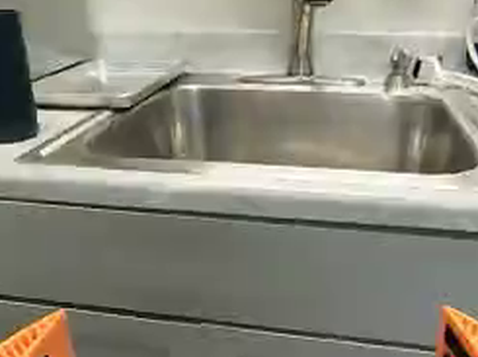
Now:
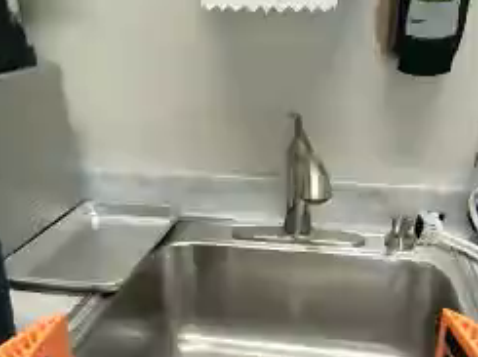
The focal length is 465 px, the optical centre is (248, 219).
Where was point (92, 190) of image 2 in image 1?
[103, 50]
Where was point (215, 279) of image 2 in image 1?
[221, 126]
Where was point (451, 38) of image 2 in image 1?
out of view
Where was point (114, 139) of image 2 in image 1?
out of view
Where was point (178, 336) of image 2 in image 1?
hidden
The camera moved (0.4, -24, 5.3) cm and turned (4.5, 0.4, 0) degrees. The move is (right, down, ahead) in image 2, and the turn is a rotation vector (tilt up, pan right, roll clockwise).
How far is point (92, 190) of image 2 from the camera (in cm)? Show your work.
Match in image 1: (103, 50)
Lens distortion: small
Without the rotation = (103, 50) rotated by (-4.5, -0.4, 0) degrees = (103, 90)
Parallax in y = 90 - 190 = -100 px
Pixels from centre = 90 - 219 = -129 px
Depth = (focal length * move down - pixels from centre * move ahead) / parallax = (465 * (-24) - (-129) * 5.3) / (-100) = (-11160 - (-683.7)) / (-100) = -10476.3 / (-100) = 104.8 cm
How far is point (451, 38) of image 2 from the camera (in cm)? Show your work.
Match in image 1: out of view, so can't triangulate
Depth ~ 72.7 cm
